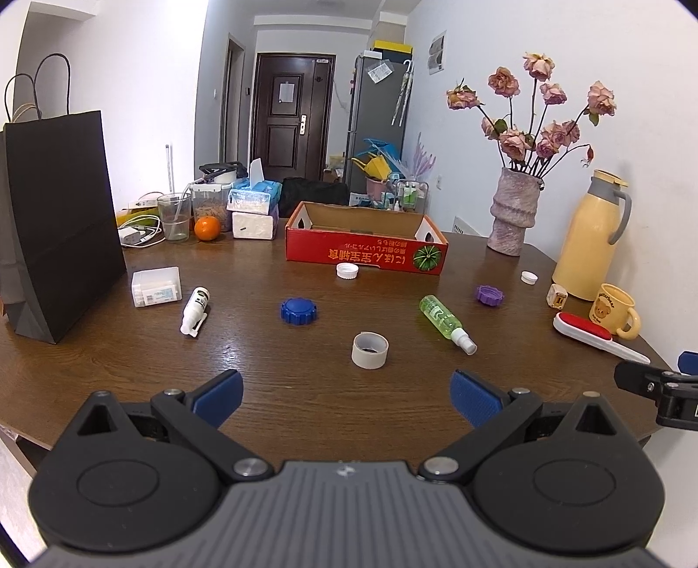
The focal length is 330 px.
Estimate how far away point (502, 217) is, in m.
0.813
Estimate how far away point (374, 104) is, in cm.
286.9
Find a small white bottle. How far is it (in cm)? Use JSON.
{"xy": [195, 310], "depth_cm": 42.8}
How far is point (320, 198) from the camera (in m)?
1.989
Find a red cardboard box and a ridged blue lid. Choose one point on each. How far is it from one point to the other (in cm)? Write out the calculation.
Red cardboard box: at (321, 233), depth ≈ 62.3 cm
Ridged blue lid: at (296, 310), depth ≈ 46.9 cm
Gap across the image ≈ 14.1 cm
Depth gap = 62.3 − 46.9 = 15.4 cm
Total distance = √(gap across the image² + depth gap²) = √(14.1² + 15.4²) = 20.9 cm
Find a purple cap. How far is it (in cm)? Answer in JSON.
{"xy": [488, 294], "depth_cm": 57.4}
